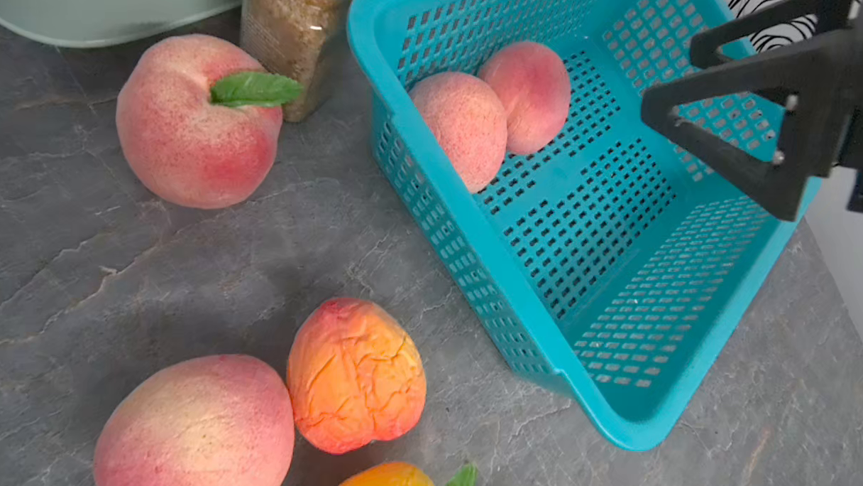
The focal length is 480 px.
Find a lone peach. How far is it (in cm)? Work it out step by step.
Location: (191, 124)
Edges: (156, 195), (243, 51)
Span in the image = √((243 - 156)² + (195 - 51)²) = 168 px
Real span ≈ 7.9 cm
Depth = focal length · real span / span in the image = 480 · 7.9 / 168 = 22.6 cm
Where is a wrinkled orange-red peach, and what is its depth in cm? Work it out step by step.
Location: (353, 375)
Edges: (287, 387), (421, 358)
Span in the image = √((421 - 287)² + (387 - 358)²) = 137 px
Real span ≈ 6.5 cm
Depth = focal length · real span / span in the image = 480 · 6.5 / 137 = 22.8 cm
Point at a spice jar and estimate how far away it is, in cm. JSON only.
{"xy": [301, 0], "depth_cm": 23.4}
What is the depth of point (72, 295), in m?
0.233
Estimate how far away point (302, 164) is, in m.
0.308
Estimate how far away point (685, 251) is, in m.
0.393
